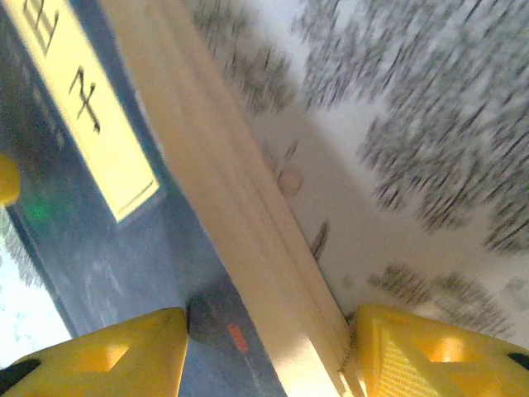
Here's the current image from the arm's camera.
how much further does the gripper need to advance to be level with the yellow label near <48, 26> 0.057m
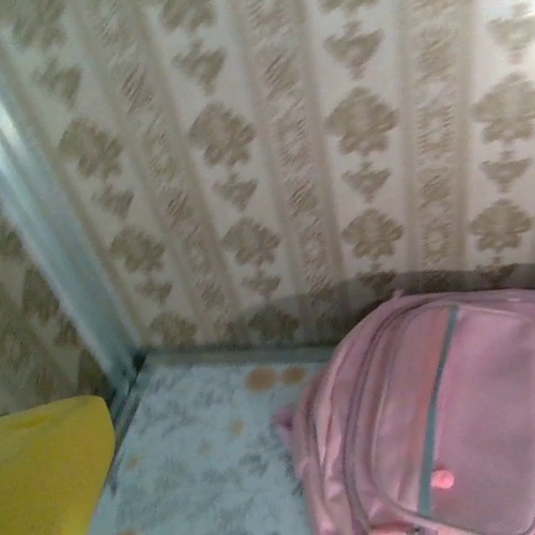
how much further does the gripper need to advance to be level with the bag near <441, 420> 0.254m
